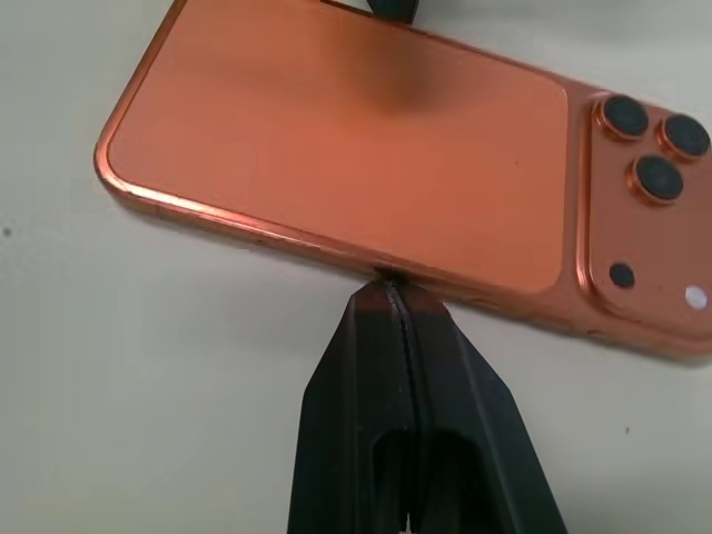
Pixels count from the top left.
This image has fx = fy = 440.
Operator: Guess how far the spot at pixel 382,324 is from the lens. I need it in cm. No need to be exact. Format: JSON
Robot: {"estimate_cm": 7}
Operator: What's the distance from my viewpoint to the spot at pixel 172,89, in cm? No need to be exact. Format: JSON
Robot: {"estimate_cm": 10}
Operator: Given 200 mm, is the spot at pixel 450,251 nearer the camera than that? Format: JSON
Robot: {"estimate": true}
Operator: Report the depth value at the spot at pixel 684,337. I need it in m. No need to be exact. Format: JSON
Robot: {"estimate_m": 0.10}
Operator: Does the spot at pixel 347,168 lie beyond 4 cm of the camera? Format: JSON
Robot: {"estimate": true}
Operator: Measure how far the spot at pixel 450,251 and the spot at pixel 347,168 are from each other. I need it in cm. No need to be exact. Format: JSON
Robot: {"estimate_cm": 3}
